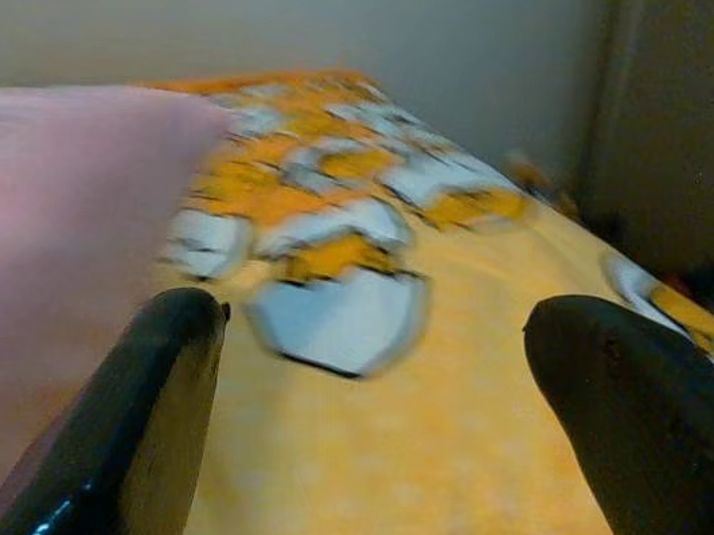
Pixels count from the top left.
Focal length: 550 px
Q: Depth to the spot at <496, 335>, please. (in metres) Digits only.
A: 0.347
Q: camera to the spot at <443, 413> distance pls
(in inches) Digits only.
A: 11.5
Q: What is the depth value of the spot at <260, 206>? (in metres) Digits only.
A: 0.564
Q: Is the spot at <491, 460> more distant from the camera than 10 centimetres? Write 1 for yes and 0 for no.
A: 1
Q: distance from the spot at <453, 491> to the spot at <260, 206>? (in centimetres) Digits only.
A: 38.2
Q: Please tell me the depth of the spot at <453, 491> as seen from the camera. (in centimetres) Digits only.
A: 25.3
